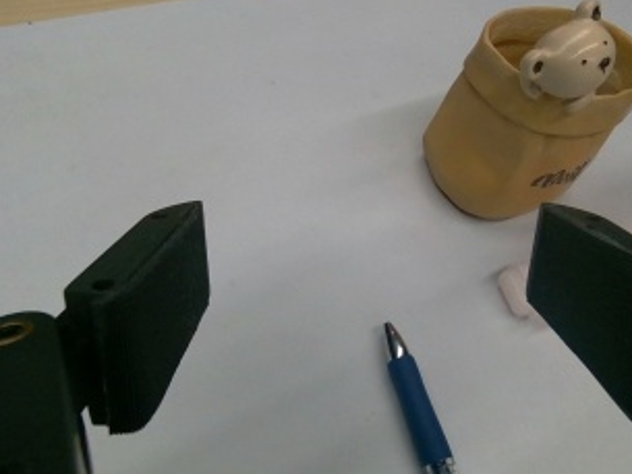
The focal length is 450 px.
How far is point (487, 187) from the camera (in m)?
0.21
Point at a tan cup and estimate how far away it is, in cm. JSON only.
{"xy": [512, 147], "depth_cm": 19.5}
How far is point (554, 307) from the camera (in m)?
0.10
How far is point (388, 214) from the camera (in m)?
0.23
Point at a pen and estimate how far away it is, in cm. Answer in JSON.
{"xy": [423, 425], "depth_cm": 16.3}
